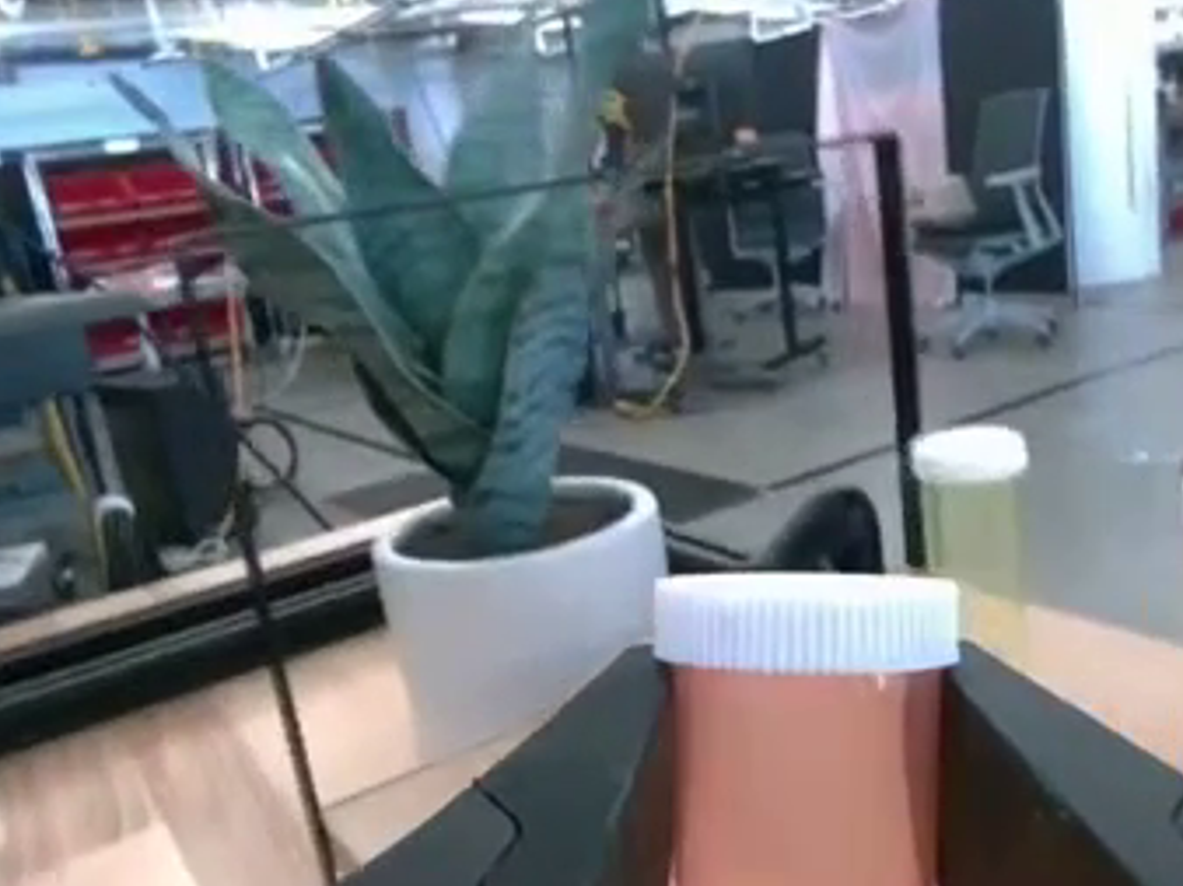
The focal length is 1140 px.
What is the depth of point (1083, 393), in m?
4.220
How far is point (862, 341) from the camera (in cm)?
548.2
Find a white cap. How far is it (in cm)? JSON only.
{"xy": [803, 621], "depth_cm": 9.5}
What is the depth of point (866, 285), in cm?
549.2
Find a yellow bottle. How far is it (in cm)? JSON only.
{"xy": [974, 530], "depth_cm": 27.4}
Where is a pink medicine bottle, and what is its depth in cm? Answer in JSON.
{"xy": [803, 880], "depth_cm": 9.4}
